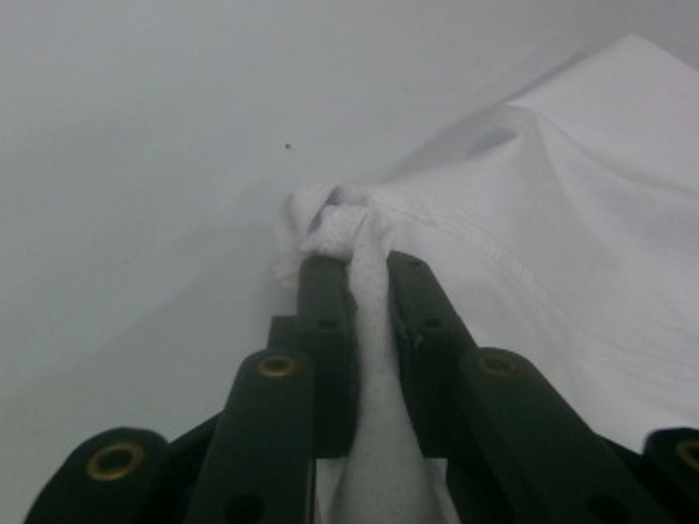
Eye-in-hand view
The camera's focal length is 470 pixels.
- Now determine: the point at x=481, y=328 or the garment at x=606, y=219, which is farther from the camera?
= garment at x=606, y=219
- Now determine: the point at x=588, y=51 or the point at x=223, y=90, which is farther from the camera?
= point at x=588, y=51
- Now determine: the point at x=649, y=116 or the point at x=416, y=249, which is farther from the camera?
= point at x=649, y=116
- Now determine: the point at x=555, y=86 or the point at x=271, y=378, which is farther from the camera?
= point at x=555, y=86
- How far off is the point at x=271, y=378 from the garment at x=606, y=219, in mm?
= 144
